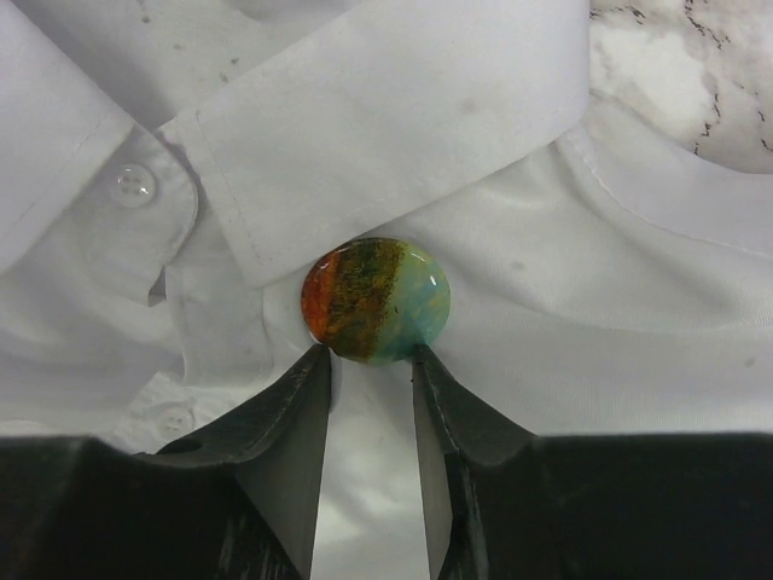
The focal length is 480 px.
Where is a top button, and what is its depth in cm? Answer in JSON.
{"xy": [133, 190], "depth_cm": 13.6}
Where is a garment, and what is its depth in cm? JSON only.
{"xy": [602, 254], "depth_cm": 13.9}
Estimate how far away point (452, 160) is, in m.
0.130
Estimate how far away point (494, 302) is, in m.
0.146
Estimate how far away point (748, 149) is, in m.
0.126
